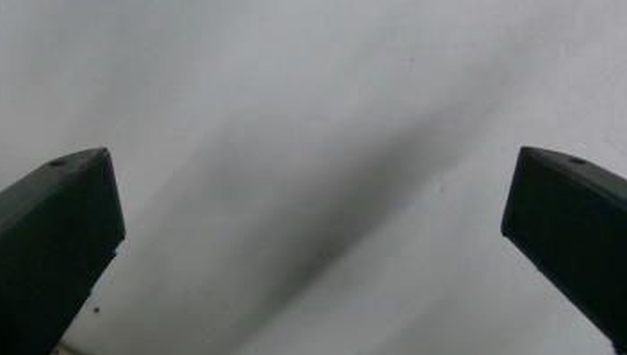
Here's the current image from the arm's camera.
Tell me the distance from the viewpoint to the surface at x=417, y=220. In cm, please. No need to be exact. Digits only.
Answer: 13
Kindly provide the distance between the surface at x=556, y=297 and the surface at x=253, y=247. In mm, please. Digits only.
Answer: 111
